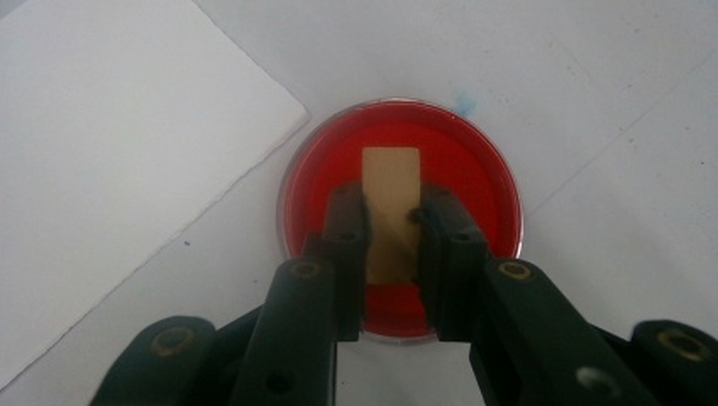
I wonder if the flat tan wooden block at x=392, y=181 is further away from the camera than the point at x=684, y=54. No.
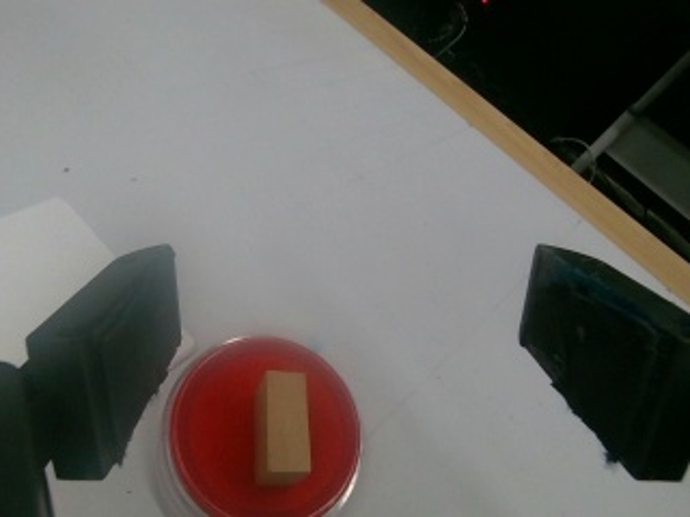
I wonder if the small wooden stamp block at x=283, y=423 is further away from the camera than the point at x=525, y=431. No.
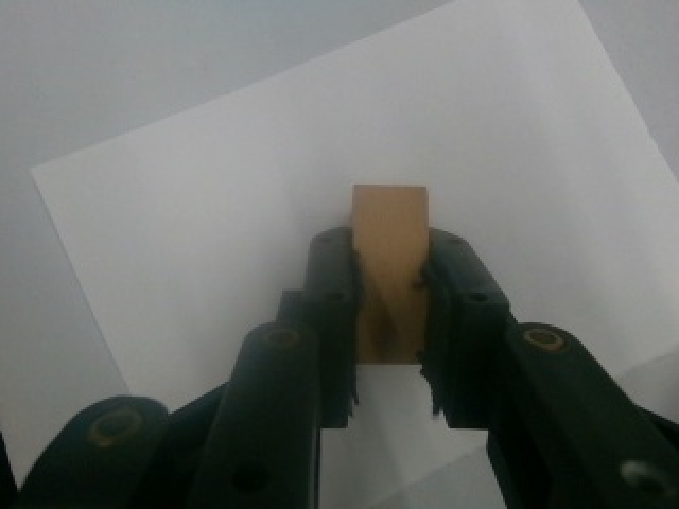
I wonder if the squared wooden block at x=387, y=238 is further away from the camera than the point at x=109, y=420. Yes.
